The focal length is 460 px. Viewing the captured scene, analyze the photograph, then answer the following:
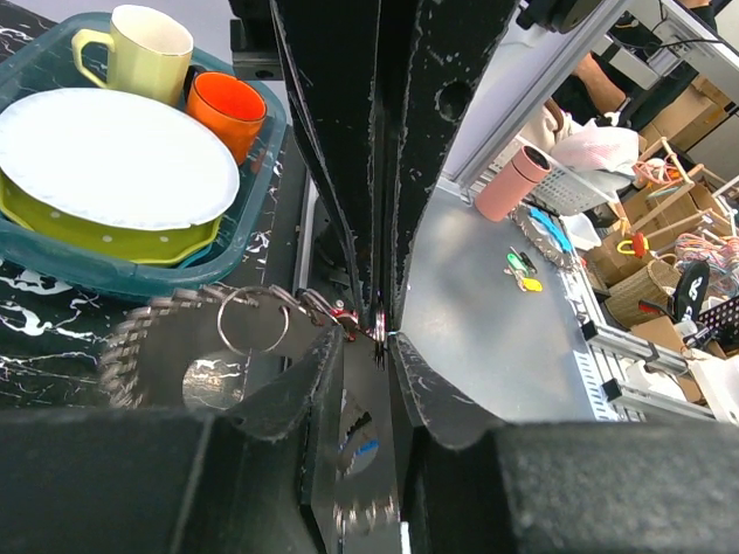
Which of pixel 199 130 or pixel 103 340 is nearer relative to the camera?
pixel 103 340

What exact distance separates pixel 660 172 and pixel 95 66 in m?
4.062

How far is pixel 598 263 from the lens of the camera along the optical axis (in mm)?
2968

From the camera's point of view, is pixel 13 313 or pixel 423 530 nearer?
pixel 423 530

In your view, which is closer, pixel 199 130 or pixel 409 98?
pixel 409 98

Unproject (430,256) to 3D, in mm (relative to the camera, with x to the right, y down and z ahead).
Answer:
(94, -31, 696)

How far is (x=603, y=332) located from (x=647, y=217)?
3.027 metres

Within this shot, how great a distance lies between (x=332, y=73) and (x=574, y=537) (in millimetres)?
91

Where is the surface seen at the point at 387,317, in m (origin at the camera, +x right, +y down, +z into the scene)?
(0.006, 0.013, 0.143)

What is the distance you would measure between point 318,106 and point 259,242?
46.3cm

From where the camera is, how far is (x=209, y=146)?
0.496 metres

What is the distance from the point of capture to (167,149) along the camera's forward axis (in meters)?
0.468

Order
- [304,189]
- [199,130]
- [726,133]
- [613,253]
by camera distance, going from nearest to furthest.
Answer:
[199,130], [304,189], [613,253], [726,133]

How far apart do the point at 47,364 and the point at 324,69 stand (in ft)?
1.250

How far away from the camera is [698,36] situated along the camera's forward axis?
767mm

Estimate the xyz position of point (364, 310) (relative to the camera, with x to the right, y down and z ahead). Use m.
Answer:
(-0.002, 0.010, 0.143)

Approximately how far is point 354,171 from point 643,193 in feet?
13.963

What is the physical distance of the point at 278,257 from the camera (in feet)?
1.824

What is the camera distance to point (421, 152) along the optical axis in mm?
112

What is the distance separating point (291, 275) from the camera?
0.550 meters

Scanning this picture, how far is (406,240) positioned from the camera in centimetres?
12.8

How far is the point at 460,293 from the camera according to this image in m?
0.674

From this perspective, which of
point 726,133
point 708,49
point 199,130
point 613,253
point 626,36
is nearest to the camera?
point 199,130
